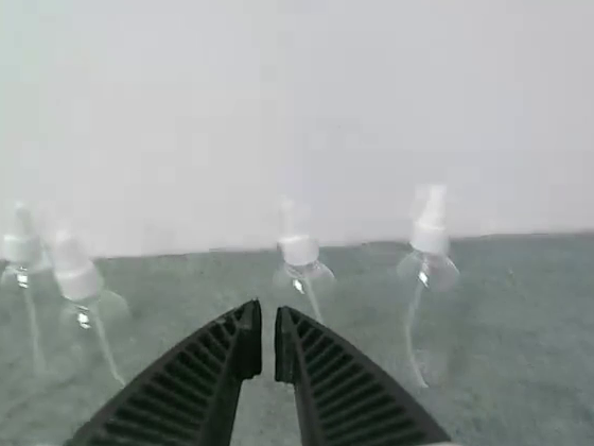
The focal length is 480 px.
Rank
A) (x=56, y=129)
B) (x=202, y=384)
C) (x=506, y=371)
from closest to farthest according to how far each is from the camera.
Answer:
(x=202, y=384) → (x=506, y=371) → (x=56, y=129)

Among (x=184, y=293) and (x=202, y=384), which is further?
(x=184, y=293)

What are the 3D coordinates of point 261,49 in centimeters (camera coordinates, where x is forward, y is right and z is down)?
(39.4, -2.9, -14.3)

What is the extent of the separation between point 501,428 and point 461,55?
279 mm

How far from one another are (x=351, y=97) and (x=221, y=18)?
0.409 ft

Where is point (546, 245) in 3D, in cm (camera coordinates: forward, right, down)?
(42.5, 21.8, 2.0)

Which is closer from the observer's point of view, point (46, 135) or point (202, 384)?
point (202, 384)

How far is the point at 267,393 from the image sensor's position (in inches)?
12.61

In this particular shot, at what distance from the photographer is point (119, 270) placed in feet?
1.53

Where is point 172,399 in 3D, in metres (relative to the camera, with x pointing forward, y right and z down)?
(0.093, -0.024, 0.034)

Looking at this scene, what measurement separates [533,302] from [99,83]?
0.40 meters

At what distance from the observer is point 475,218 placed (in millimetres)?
459

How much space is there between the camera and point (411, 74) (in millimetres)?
401

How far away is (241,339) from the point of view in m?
0.12

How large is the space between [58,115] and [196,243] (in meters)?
0.17

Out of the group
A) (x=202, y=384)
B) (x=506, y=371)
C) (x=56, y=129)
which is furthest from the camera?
(x=56, y=129)

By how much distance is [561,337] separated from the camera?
33.5 centimetres

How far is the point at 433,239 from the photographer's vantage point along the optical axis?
0.27 m

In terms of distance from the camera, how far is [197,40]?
1.282ft

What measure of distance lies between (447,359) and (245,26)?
0.964 ft

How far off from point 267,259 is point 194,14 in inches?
8.77

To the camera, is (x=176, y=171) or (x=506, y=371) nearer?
(x=506, y=371)

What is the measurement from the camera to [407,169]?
0.44 metres
